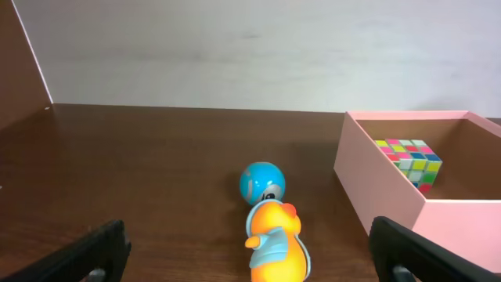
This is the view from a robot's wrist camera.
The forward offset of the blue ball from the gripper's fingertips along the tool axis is 191 mm.
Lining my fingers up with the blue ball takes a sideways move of 13 mm right.
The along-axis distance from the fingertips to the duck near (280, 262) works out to 82 mm.
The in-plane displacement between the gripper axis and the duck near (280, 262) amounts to 26 mm right and 120 mm down.
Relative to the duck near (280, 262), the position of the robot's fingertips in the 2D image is higher.
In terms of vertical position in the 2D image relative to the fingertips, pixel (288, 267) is further down.
